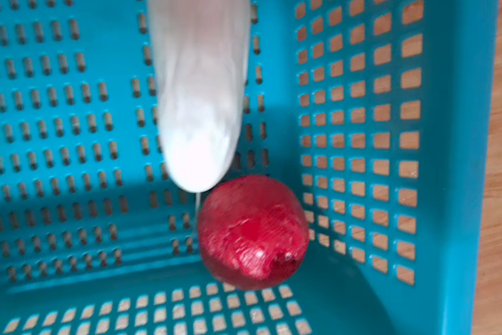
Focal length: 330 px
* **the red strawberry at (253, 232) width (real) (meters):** 0.057
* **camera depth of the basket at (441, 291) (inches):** 5.0
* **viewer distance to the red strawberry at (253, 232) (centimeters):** 16.1
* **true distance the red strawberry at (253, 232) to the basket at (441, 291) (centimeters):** 8.0
